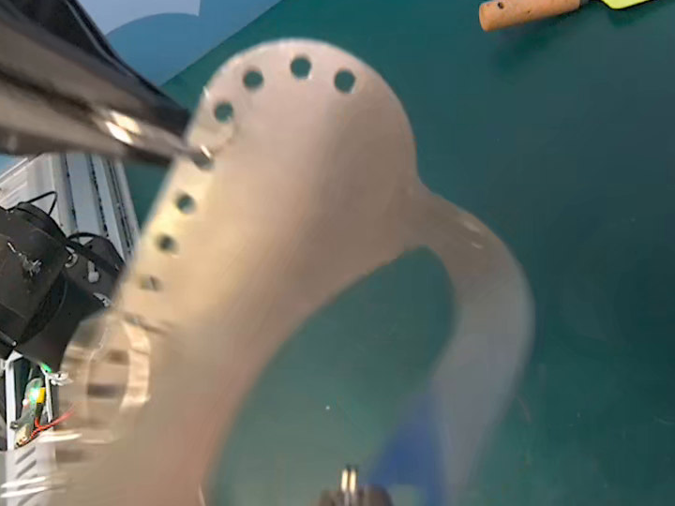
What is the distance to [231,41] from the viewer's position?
2.284 feet

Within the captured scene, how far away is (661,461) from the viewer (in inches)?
13.10

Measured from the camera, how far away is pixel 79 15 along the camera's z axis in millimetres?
146

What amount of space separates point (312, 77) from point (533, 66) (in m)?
0.43

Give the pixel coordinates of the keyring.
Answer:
(314, 188)

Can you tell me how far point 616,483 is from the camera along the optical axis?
337 millimetres

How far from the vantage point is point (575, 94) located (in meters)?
0.46

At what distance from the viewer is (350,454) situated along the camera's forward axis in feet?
1.32

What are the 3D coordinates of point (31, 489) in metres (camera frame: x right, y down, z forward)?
(-0.220, 0.155, 0.486)

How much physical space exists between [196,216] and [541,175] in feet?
1.21

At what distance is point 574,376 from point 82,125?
324 mm

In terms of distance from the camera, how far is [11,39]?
0.351 feet

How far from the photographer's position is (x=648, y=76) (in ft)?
1.45

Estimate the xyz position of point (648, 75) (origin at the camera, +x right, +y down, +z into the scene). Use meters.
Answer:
(0.226, -0.122, 0.444)
